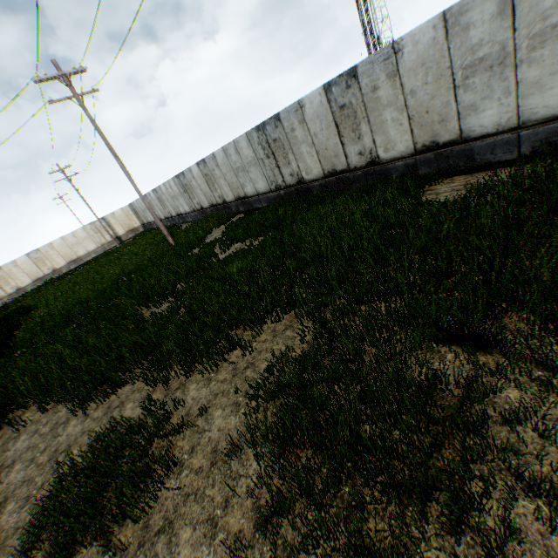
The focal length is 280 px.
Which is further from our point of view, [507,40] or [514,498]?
[507,40]

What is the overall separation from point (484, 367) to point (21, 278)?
40741 mm

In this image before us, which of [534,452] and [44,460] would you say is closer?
[534,452]

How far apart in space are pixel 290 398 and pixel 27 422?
652 centimetres

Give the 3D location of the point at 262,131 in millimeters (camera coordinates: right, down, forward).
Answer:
(-706, -6472, 12219)

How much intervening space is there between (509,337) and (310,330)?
2527mm

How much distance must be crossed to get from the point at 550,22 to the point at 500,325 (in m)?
6.44

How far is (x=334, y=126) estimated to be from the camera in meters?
9.77

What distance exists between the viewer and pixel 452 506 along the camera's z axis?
2.18 m

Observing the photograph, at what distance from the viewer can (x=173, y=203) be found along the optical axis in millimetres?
24625

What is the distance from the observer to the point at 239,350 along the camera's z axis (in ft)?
17.4

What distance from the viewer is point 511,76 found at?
6.16 m

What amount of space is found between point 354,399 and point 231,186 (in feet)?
50.7

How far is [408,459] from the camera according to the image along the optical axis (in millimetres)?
2490

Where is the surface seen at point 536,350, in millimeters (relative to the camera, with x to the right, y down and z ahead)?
(2622, 723, 2840)

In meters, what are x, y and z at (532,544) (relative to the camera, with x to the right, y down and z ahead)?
(1.75, 1.83, 1.92)

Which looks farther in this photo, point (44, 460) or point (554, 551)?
point (44, 460)

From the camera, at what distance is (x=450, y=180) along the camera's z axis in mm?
7988

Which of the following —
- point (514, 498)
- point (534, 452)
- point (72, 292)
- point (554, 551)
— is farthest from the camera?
point (72, 292)

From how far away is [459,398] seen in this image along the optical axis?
107 inches

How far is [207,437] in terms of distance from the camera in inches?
153

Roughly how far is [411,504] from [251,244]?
8.90 meters

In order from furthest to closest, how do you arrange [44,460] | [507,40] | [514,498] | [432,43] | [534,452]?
1. [432,43]
2. [507,40]
3. [44,460]
4. [534,452]
5. [514,498]
